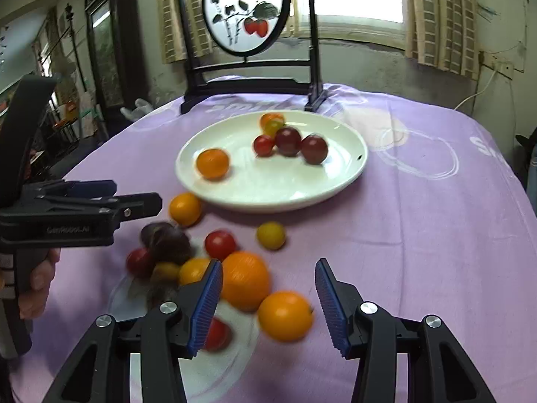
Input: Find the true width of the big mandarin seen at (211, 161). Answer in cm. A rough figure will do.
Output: Close to 4 cm.
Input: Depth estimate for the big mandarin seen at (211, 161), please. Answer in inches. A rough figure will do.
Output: Approximately 11 in.
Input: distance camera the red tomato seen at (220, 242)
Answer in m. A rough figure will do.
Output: Maybe 0.20 m.
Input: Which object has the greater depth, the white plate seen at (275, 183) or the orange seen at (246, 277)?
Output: I think the white plate.
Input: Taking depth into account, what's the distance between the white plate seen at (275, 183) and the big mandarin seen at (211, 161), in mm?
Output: Somewhere around 82 mm.
